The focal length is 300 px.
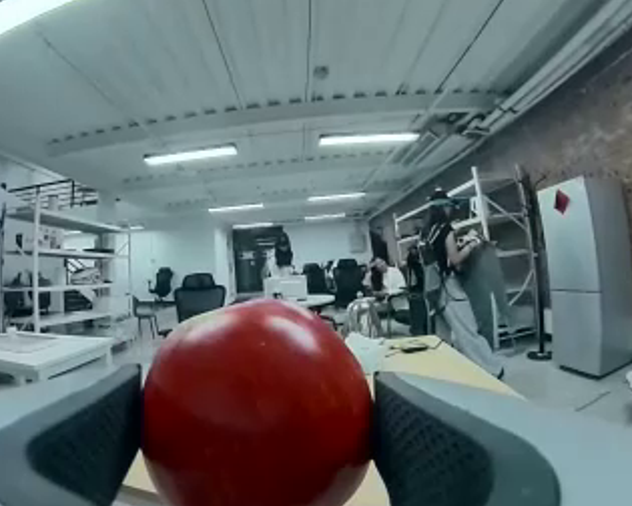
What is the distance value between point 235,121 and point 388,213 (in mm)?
3523

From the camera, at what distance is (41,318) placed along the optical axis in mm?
2526

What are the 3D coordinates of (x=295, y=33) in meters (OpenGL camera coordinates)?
(-0.100, 1.664, -1.969)

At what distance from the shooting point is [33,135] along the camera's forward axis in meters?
2.438

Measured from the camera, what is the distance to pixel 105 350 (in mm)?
1333

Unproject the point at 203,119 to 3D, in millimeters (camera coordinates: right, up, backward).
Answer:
(-1179, 1437, -2901)

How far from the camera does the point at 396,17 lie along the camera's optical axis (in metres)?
1.911

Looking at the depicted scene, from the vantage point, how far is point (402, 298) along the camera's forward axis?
3845 mm

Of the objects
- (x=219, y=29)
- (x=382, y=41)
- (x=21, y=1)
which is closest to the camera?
(x=21, y=1)

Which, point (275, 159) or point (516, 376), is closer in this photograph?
point (516, 376)

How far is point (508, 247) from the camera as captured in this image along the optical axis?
3548mm

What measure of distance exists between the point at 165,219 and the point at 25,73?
363.7 cm

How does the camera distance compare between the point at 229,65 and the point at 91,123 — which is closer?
the point at 229,65

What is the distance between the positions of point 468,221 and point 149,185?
15.152ft

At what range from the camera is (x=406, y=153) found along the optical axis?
4464 millimetres

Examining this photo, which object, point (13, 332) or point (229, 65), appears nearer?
point (13, 332)

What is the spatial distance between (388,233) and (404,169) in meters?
1.224

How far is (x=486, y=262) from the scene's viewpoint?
2.374m

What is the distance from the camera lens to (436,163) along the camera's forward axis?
15.547 feet

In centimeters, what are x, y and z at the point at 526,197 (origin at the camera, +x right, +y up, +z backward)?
(241.3, 57.5, -317.4)

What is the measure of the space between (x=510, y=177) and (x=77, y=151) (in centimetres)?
511.6

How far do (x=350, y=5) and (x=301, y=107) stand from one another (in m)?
1.308

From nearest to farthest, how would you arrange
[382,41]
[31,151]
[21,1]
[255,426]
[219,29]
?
[255,426] < [21,1] < [219,29] < [382,41] < [31,151]
